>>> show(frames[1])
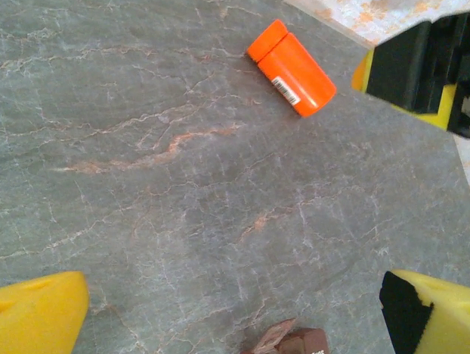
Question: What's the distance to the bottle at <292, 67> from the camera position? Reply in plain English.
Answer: The range from the camera to the bottle at <292, 67> is 343 mm.

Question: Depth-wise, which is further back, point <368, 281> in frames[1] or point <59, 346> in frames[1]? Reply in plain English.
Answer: For point <368, 281> in frames[1] versus point <59, 346> in frames[1], the deeper object is point <368, 281> in frames[1].

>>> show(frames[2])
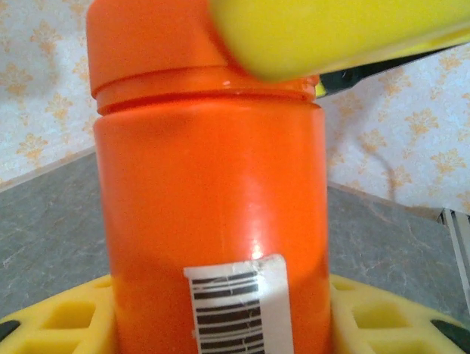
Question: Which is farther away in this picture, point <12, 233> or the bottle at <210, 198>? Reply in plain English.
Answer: Between point <12, 233> and the bottle at <210, 198>, the greater distance from the camera belongs to point <12, 233>.

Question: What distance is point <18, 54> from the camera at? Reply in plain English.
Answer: Seen from the camera, point <18, 54> lies at a depth of 483 mm.

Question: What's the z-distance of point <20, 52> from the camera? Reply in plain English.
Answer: Relative to the camera, point <20, 52> sits at a depth of 486 mm.

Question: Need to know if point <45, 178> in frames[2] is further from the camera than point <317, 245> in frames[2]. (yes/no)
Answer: yes

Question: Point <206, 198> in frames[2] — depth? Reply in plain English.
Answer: Point <206, 198> in frames[2] has a depth from the camera of 51 mm.

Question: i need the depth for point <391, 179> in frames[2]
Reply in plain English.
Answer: Point <391, 179> in frames[2] lies at roughly 642 mm from the camera.

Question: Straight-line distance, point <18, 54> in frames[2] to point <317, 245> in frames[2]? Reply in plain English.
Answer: The distance from point <18, 54> in frames[2] to point <317, 245> in frames[2] is 607 mm.

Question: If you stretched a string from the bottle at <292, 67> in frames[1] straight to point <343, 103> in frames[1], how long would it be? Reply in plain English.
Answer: The direct distance between the bottle at <292, 67> in frames[1] and point <343, 103> in frames[1] works out to 150 mm.

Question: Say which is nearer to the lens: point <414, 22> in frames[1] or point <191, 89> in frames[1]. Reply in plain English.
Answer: For point <414, 22> in frames[1] versus point <191, 89> in frames[1], closer to the camera is point <191, 89> in frames[1].

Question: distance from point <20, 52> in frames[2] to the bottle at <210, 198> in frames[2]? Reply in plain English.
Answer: The bottle at <210, 198> in frames[2] lies at a distance from point <20, 52> in frames[2] of about 600 mm.

